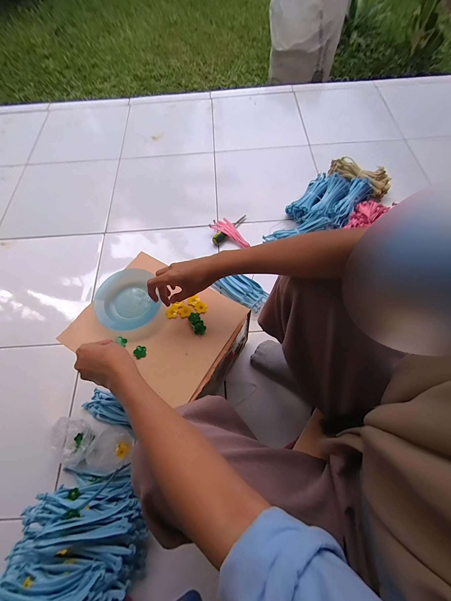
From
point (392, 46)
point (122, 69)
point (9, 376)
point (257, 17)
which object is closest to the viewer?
point (9, 376)

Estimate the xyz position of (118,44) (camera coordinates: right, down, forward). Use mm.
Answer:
(-760, -1819, 1867)

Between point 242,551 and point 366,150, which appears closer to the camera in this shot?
point 242,551

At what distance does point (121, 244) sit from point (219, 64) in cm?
163.3

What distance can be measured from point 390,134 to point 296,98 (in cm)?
48.9

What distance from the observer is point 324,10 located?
3.700 ft

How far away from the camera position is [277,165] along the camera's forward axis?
3.664 ft

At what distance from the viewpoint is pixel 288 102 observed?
117.6 cm

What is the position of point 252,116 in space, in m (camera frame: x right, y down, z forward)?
(0.126, -0.846, 1.213)

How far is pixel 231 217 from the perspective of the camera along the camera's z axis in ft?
4.878

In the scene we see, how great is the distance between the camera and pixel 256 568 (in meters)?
0.177

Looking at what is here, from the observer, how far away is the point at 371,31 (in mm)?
1536

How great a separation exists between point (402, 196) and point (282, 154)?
583mm

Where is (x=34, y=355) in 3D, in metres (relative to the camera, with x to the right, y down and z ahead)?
(-0.536, 0.156, 0.741)

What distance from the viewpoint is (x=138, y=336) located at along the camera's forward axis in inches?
19.39

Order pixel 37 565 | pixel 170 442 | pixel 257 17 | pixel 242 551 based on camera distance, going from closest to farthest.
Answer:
pixel 242 551, pixel 170 442, pixel 37 565, pixel 257 17

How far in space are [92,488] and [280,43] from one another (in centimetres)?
189.1

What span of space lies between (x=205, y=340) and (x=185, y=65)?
2.042m

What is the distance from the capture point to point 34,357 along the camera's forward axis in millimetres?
739

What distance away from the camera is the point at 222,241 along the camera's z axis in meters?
0.860

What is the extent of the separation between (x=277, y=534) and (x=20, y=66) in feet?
8.721

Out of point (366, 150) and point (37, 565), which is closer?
point (37, 565)
